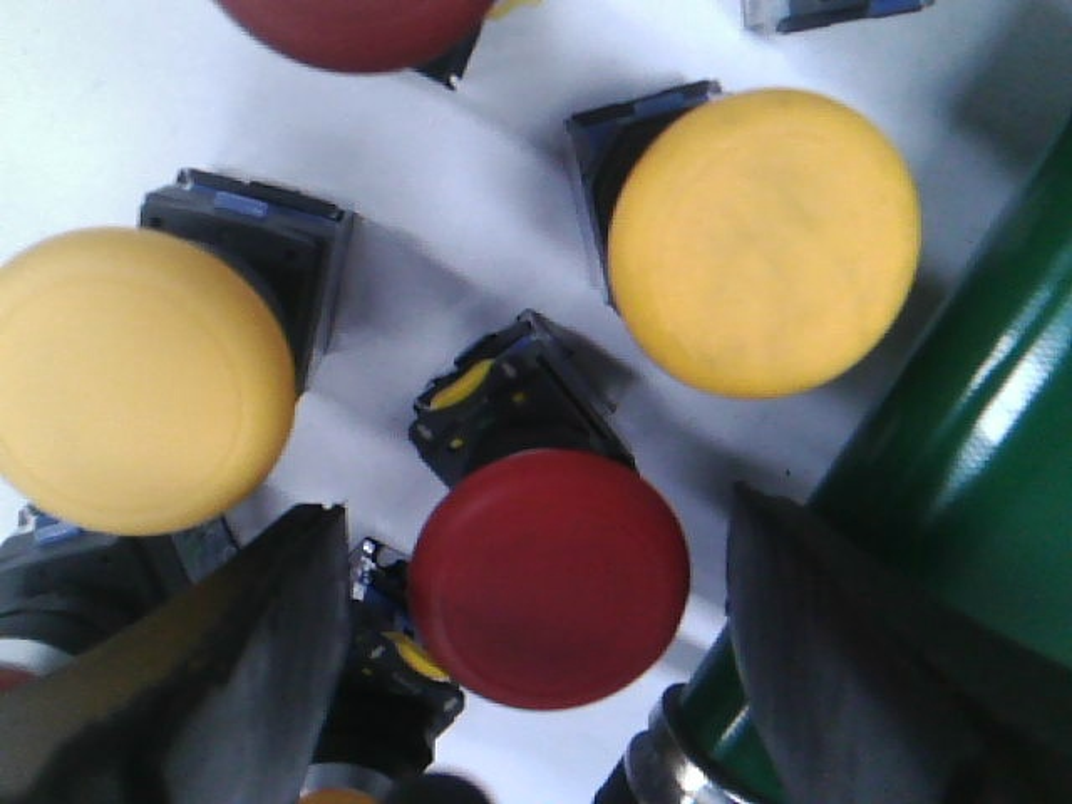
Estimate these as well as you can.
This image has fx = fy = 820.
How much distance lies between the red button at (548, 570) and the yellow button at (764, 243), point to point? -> 5.0 cm
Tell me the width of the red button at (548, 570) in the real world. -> 3.8 cm
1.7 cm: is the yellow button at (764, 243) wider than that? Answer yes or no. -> yes
